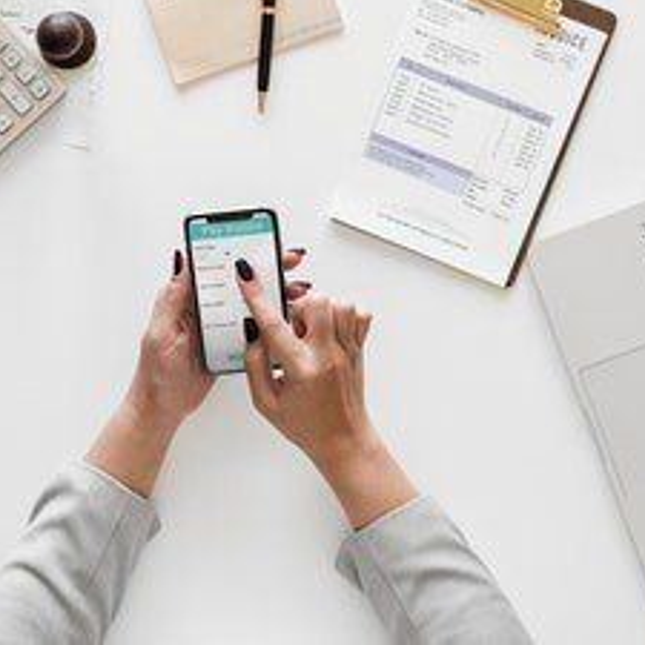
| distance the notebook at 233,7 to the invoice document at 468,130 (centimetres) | 23 |
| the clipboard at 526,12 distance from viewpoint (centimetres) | 181 |
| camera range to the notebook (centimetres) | 181 |
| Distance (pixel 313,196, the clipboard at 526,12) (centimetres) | 24 |
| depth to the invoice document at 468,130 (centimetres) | 182 |
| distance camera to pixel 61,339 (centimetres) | 183 |
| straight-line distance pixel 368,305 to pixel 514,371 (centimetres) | 14 |
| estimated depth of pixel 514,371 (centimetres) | 182 |
